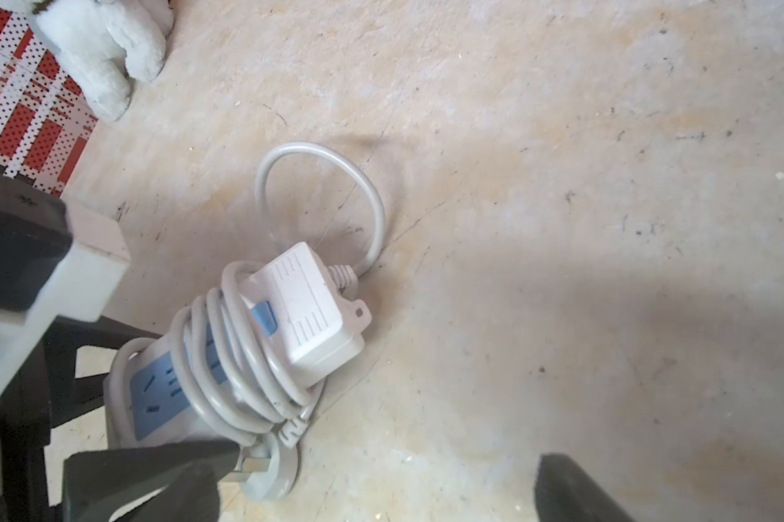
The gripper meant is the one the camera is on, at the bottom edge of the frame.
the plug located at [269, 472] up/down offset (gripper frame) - 11.0 cm down
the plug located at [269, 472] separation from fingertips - 15.3 cm
